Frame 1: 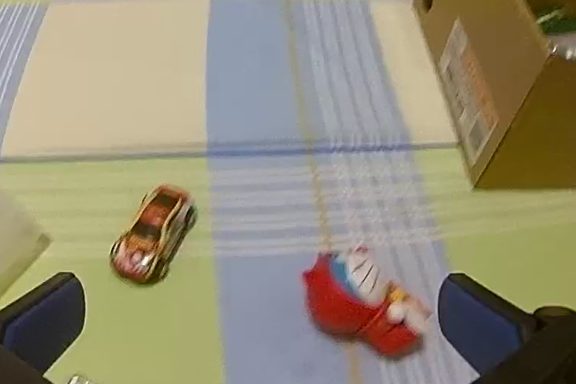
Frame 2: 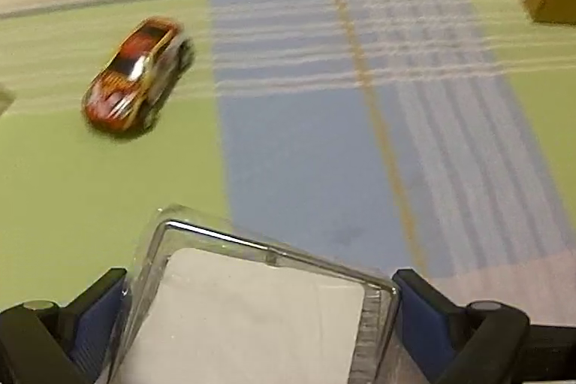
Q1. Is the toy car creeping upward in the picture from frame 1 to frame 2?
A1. Yes.

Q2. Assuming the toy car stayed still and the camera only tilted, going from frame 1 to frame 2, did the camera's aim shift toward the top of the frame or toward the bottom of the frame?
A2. Toward the bottom of the frame.

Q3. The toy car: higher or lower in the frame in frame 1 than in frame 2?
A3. Lower.

